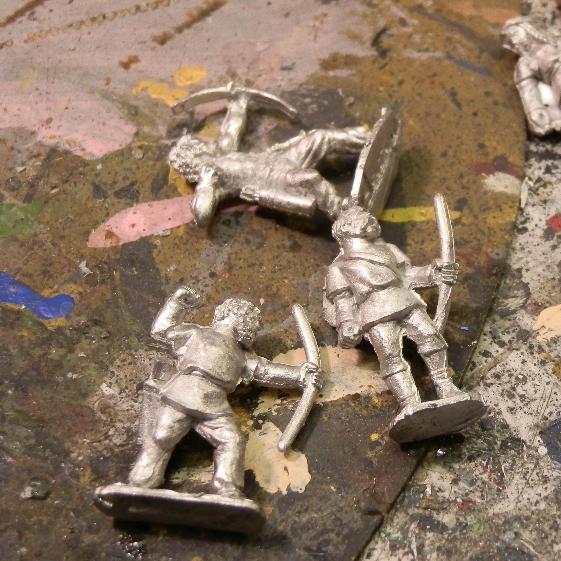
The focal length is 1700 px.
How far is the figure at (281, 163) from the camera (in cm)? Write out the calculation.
Opposite edges: (169, 153), (360, 151)
Physical size: about 2.4 cm
Size in pixels = sqrt((360 - 169)^2 + (153 - 151)^2) = 191 px
Distance = focal length * physical size / size in pixels = 1700 * 2.4 / 191 = 21.4 cm
